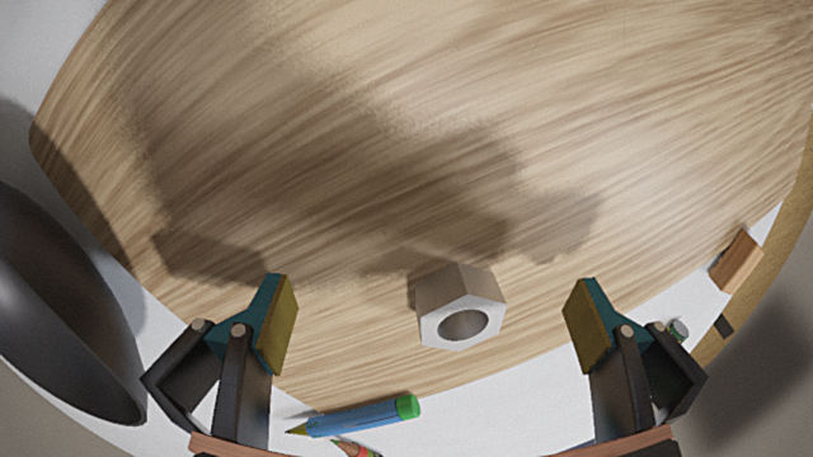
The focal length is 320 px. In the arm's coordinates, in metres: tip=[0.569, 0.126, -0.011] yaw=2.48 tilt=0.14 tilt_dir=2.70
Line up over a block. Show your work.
Block: pixel (736, 263)
Where the gripper would land: (429, 269)
Offset right in the picture ≈ 0.224 m
Offset up in the picture ≈ -0.018 m
Picture right, in the arm's axes = (cos(yaw), sin(yaw)) = (cos(2.48), sin(2.48)) = (-0.789, 0.614)
Picture up, in the arm's axes = (-sin(yaw), cos(yaw)) = (-0.614, -0.789)
Move = offset right × picture right + offset up × picture up = 0.224 × (-0.789, 0.614) + (-0.018) × (-0.614, -0.789) = (-0.166, 0.152) m
Goal = tip + move = (0.569, 0.126) + (-0.166, 0.152) = (0.403, 0.278) m
Distance to move = √((-0.166)² + 0.152²) = 0.225 m
Lined up already (within 0.02 m)? 0.225 ≥ 0.02, so no
